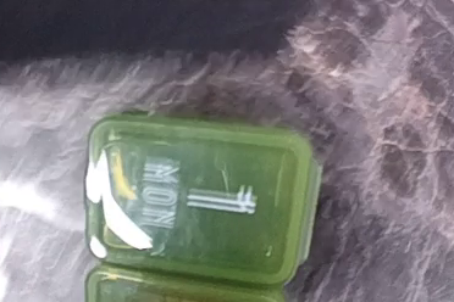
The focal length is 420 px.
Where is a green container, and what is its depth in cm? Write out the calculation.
Position in the image: (209, 200)
Endpoints: (193, 275), (208, 122)
Size in the image = sqrt((208 - 193)^2 + (275 - 122)^2) = 154 px
Actual size ≈ 2.7 cm
Distance = focal length * actual size / size in the image = 420 * 2.7 / 154 = 7.4 cm
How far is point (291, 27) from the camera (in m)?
0.091
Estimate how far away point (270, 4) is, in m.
0.090
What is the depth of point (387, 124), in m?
0.096
